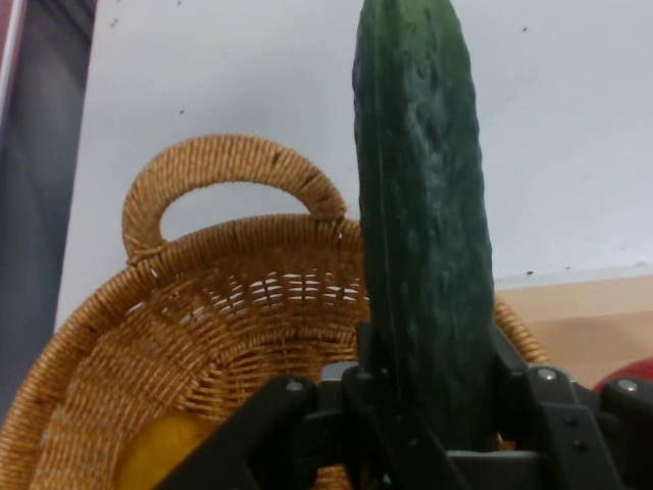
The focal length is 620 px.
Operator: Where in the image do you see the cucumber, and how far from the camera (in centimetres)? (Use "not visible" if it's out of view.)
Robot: column 423, row 226, 13.6 cm
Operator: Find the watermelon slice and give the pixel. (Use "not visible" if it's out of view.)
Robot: not visible
